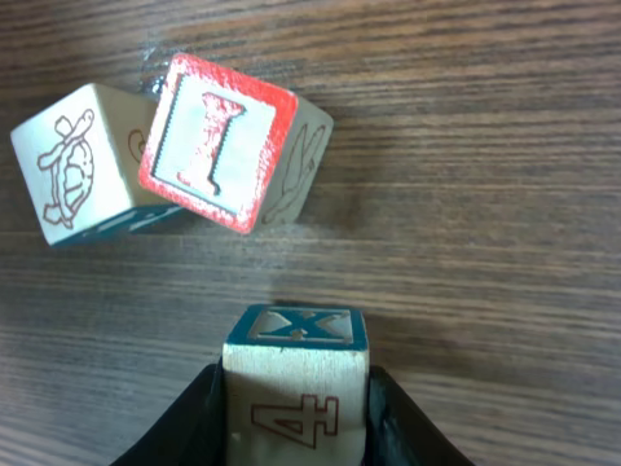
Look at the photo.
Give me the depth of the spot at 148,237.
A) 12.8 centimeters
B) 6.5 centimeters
A)
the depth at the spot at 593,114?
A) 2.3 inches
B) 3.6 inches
B)
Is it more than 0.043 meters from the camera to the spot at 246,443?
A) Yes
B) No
A)
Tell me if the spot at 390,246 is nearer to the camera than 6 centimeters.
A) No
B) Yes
A)
